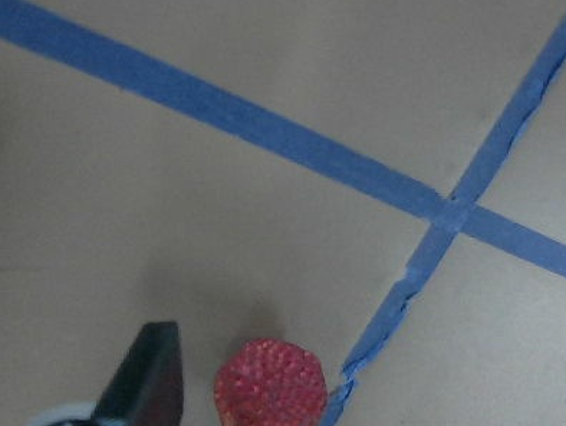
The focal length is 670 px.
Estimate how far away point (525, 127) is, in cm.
19.4
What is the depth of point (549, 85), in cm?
19.1
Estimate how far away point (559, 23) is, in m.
0.184
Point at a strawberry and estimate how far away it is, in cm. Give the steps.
Position in the image: (270, 397)
Endpoints: (214, 397), (328, 397)
Size in the image = 328 - 214 = 114 px
Actual size ≈ 3.1 cm
Distance = focal length × actual size / size in the image = 670 × 3.1 / 114 = 18.2 cm
